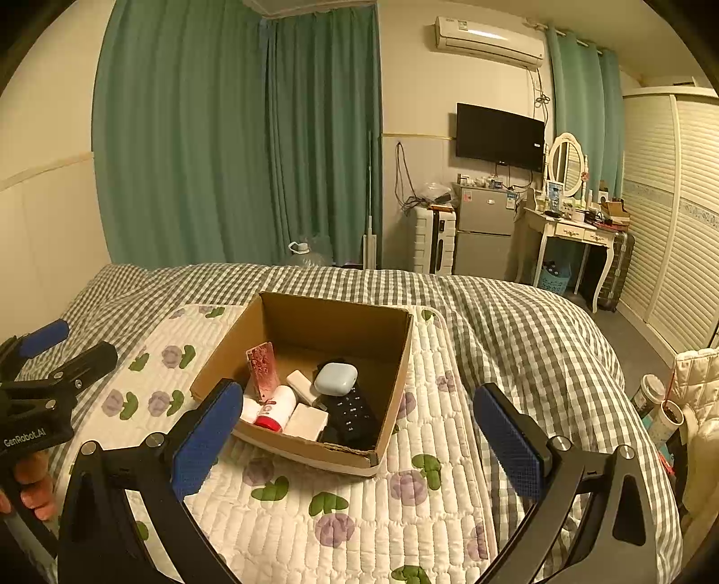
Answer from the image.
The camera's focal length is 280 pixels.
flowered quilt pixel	(x=279, y=508)
